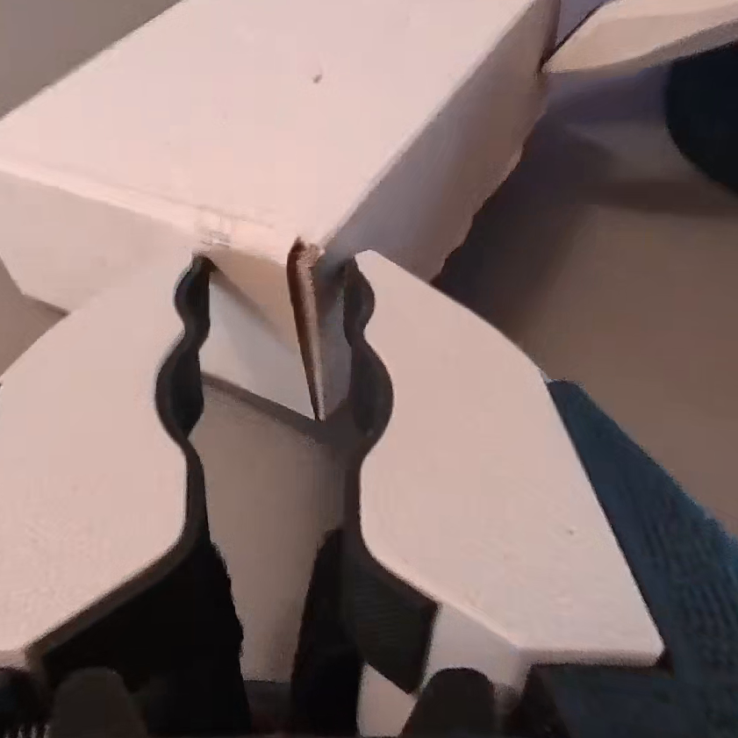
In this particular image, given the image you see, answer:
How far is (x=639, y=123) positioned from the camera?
0.314 metres

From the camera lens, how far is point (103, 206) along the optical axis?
14.5 centimetres

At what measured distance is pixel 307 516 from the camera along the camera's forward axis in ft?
0.624

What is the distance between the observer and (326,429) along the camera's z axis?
204 mm

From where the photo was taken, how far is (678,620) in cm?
7.1
